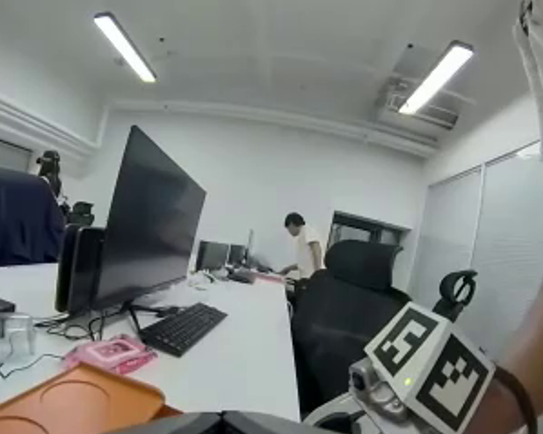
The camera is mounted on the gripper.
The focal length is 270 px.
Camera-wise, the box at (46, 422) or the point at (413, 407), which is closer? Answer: point at (413, 407)
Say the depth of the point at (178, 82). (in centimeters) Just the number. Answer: 407.2
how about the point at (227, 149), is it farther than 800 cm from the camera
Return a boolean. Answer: false
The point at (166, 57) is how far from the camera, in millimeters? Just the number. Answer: 3527
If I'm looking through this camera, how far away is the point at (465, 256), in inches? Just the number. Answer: 97.8
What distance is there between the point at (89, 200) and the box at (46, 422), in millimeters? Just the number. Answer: 4601
